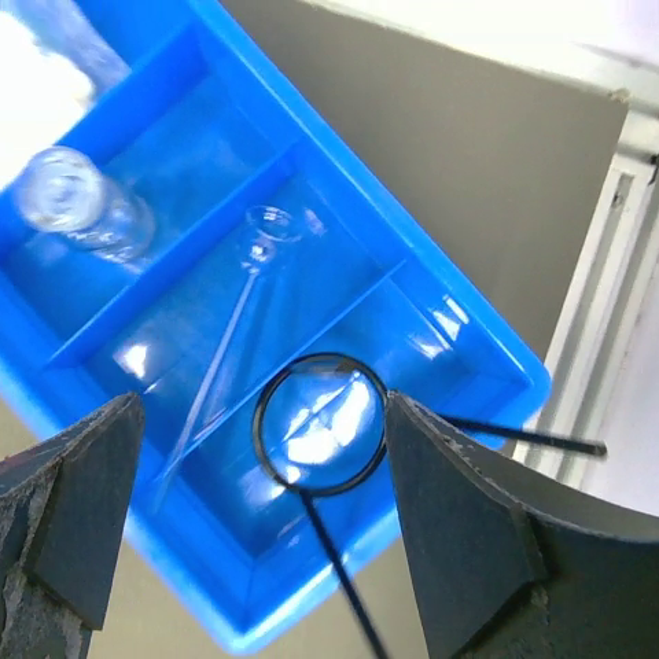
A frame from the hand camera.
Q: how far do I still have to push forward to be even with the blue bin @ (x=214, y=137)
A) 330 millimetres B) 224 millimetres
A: B) 224 millimetres
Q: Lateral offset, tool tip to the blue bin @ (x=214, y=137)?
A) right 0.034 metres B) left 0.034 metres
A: B) left 0.034 metres
